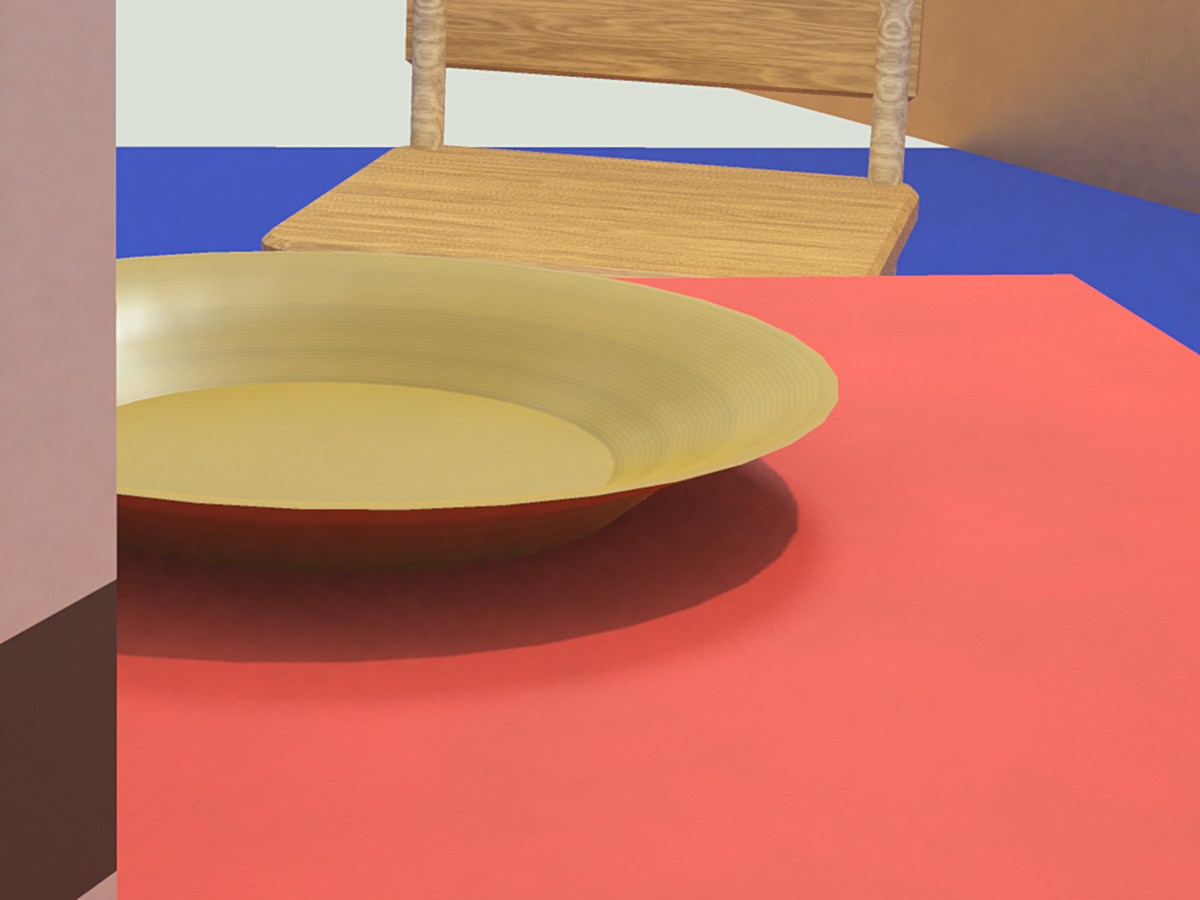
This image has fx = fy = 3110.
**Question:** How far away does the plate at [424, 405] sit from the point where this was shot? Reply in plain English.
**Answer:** 0.527 metres.

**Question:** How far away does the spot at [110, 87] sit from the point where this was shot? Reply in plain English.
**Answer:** 0.211 metres.

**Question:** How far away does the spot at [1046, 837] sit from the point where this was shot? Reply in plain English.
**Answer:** 0.367 metres.

